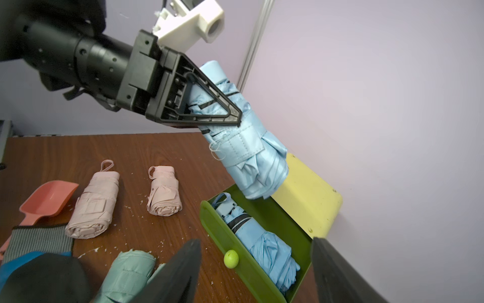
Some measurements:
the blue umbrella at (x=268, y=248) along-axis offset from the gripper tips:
127 millimetres
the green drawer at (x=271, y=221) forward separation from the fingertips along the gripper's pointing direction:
190 millimetres
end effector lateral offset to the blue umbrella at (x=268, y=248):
35 millimetres right
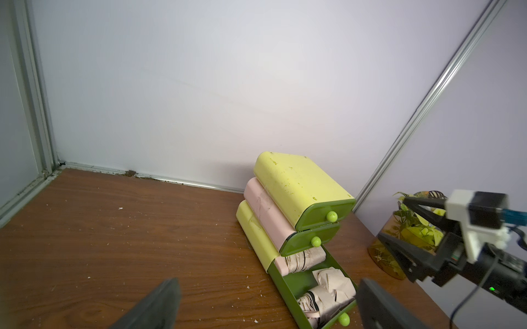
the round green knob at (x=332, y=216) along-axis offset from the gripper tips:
259 millimetres
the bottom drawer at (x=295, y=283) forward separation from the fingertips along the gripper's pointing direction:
231 millimetres
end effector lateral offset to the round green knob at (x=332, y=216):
148 millimetres right
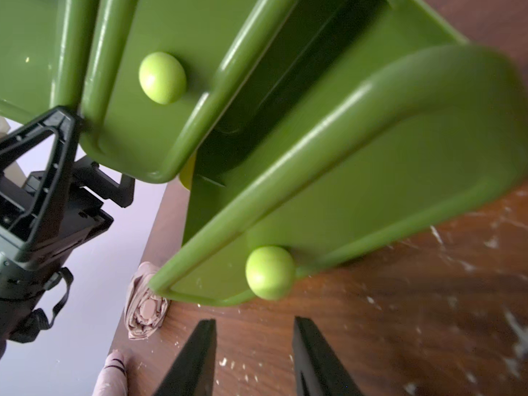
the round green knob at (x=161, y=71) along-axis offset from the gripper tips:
74 millimetres
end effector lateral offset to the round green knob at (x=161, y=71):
40 millimetres left
